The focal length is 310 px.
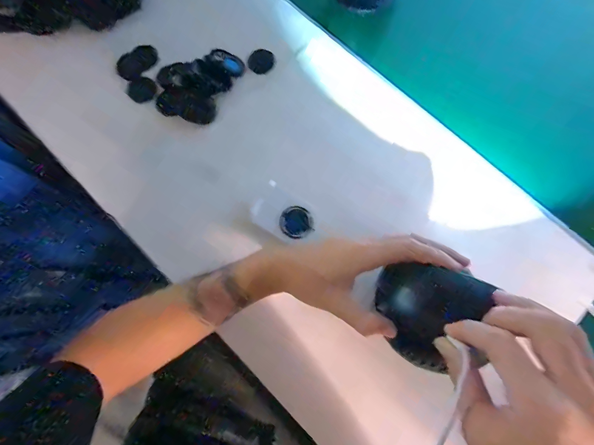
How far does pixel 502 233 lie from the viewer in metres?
0.460

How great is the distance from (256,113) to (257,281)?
10.08 inches

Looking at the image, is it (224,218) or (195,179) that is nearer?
(195,179)

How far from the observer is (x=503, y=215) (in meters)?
0.461

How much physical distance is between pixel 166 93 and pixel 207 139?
0.074 meters

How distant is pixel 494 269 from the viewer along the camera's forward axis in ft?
1.507

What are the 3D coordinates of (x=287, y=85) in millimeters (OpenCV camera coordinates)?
(-14, -197, 451)

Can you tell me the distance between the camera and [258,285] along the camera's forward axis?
307mm

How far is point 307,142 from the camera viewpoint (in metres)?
0.501

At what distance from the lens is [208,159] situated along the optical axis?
1.420ft

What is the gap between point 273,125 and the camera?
1.532 feet

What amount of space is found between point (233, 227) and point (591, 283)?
1.532ft

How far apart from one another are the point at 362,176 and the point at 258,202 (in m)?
0.180

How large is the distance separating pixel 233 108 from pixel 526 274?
459 millimetres

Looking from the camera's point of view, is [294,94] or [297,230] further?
[294,94]

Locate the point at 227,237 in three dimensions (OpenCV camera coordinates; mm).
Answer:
(-107, 23, 487)

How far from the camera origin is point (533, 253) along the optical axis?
42.8 centimetres

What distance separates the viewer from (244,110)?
0.438 metres

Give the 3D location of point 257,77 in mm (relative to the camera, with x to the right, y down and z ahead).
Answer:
(-54, -200, 433)

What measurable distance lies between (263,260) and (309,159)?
9.95 inches
